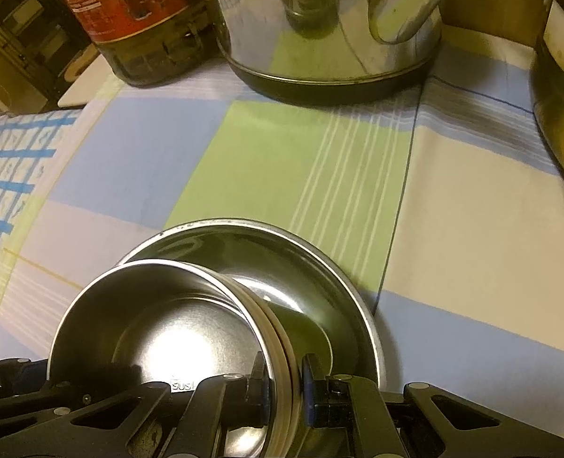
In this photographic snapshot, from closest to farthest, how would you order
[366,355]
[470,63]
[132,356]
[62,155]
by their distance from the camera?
1. [132,356]
2. [366,355]
3. [470,63]
4. [62,155]

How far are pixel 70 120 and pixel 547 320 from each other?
113.5 cm

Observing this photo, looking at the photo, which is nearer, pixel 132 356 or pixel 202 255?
pixel 132 356

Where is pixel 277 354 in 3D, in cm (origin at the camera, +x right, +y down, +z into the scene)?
(-0.2, 4.4, 11.7)

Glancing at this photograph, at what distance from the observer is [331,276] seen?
8.16 inches

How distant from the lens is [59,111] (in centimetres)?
94.6

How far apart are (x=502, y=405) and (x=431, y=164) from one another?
187 millimetres

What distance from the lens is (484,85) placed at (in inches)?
11.46

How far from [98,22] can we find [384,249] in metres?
0.352

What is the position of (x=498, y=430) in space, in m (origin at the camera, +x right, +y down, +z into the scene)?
(0.047, 0.042, 0.056)

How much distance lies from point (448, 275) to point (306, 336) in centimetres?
10.6

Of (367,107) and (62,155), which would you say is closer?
(367,107)

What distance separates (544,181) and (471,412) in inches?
10.22

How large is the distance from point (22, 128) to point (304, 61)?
1.176 m

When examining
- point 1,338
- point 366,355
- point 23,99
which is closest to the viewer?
point 366,355

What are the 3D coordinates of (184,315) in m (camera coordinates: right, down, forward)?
(-0.047, 0.041, 0.163)

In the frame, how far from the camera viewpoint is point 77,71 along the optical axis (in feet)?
4.928

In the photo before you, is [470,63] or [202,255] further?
[470,63]

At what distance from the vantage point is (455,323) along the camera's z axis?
20.4cm

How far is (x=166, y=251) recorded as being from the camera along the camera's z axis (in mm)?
236

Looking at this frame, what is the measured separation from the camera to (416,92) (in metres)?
0.299

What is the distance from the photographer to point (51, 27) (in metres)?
1.490

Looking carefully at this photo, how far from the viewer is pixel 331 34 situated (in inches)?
9.77
